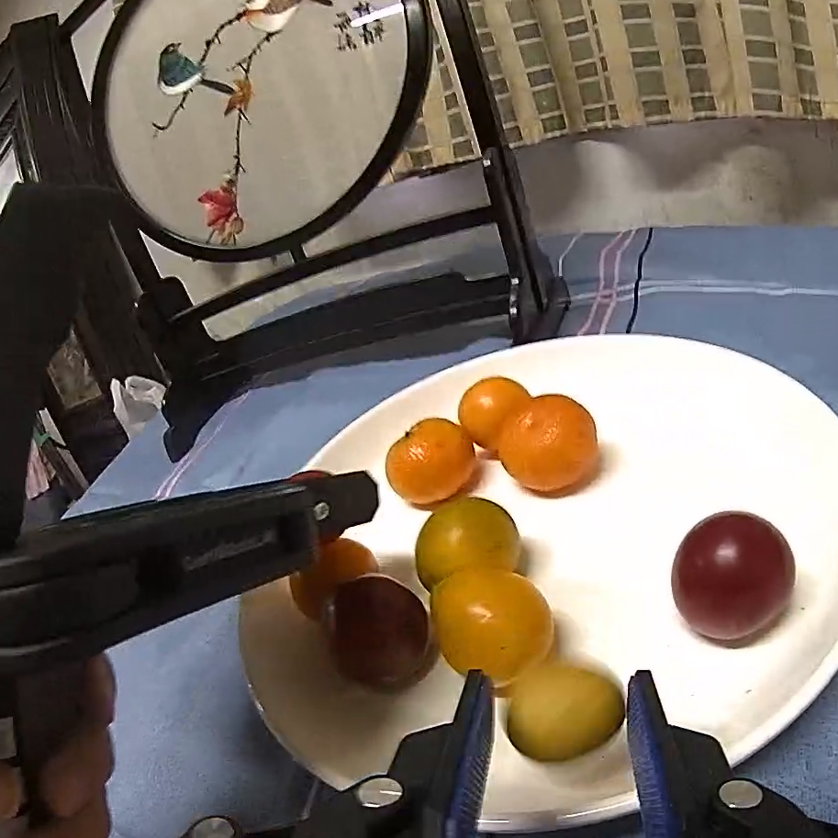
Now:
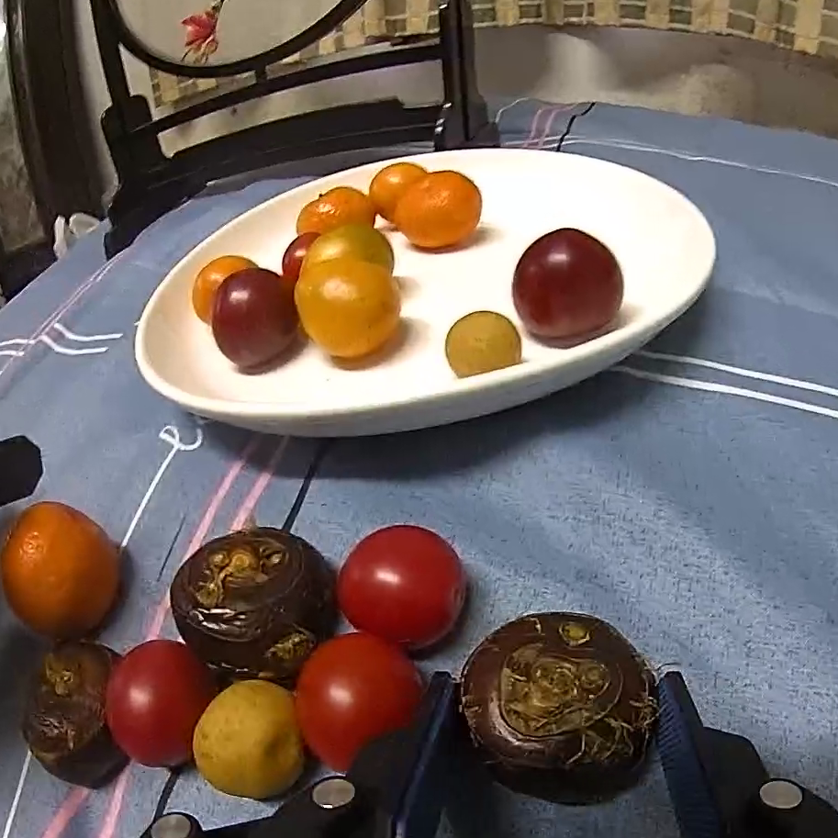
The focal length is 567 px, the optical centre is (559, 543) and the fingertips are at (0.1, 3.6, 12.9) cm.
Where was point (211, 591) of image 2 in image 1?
out of view
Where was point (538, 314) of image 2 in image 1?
[709, 616]
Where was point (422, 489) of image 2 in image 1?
out of view
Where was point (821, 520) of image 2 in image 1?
out of view
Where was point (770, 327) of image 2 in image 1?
out of view
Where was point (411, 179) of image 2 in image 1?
[508, 402]
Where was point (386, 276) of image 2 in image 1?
[526, 583]
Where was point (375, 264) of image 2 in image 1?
[510, 571]
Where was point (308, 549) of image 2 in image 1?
out of view
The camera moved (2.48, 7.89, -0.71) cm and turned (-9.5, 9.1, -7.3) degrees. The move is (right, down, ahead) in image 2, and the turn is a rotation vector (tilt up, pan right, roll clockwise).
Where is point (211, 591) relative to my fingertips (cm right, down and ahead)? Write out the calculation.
In image 1: out of view, so can't triangulate
Depth by eye ≈ 11.4 cm
Right of the camera ≈ -8.1 cm
Down from the camera ≈ 1.1 cm
From the fingertips = (right, down, depth) − fingertips = (-8.1, 1.1, 11.4) − (0.1, 3.6, 12.9) = (-8.2, -2.5, -1.5) cm
If I closed now, would that point be between the fingertips? no
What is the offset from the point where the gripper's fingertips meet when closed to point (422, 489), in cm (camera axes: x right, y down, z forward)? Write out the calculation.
In image 1: out of view, so can't triangulate
Depth by eye ≈ 16.6 cm
Right of the camera = (x − centre x) × depth / focal length = (422 − 559) × 16.6 / 567 = -4.0 cm
Down from the camera = (y − centre y) × depth / focal length = (489 − 543) × 16.6 / 567 = -1.6 cm
From the fingertips = (right, down, depth) − fingertips = (-4.0, -1.6, 16.6) − (0.1, 3.6, 12.9) = (-4.1, -5.2, 3.7) cm
If I closed now, would that point be between the fingertips? no
